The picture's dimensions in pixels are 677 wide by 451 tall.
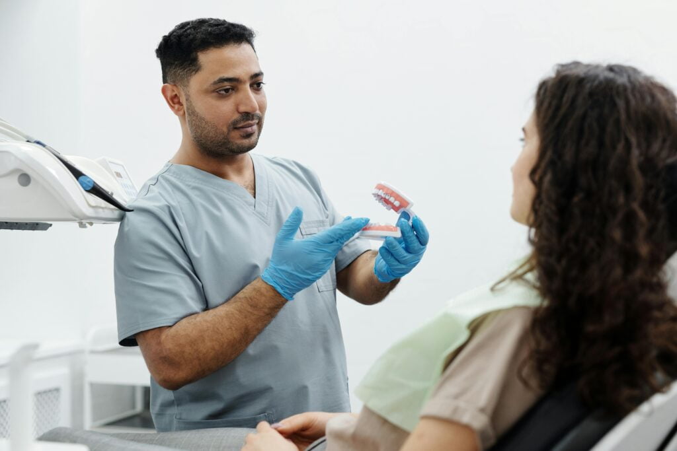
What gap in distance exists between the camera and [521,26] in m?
2.55

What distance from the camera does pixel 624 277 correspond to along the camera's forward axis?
0.74m

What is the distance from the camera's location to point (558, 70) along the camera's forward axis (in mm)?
855

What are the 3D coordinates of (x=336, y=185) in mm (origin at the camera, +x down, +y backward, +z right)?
(-174, -2826, -7)

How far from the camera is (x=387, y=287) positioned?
168cm

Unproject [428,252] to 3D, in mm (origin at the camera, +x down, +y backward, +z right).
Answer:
(110, -2666, 364)

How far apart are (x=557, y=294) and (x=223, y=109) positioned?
1.04 m

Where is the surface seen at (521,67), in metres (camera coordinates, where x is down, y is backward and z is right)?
(-0.62, -2.56, 0.72)

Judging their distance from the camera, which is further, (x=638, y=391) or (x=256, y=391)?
(x=256, y=391)

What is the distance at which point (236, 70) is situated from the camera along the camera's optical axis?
1600 millimetres

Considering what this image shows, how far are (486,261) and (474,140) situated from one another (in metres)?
0.49

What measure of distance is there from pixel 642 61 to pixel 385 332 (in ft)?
4.70

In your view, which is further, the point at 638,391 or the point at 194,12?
the point at 194,12

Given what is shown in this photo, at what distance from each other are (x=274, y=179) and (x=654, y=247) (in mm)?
1119

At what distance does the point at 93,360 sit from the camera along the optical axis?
2797 mm

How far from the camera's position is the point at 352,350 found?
2.79 m

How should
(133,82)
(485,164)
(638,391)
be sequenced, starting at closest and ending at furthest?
(638,391), (485,164), (133,82)

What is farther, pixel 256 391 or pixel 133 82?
pixel 133 82

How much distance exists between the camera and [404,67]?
8.91 feet

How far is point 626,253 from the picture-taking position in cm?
75

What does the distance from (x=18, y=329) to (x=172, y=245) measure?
187 cm

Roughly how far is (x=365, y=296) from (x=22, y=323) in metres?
1.96

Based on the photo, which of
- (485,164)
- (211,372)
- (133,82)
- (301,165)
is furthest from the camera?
(133,82)
